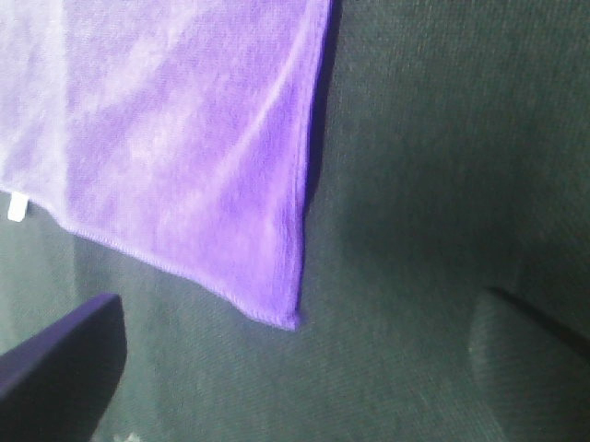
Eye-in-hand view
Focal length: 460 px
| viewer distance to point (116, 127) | 0.25 m |
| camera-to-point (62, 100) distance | 0.28 m |
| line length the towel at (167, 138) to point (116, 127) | 0.04 m |
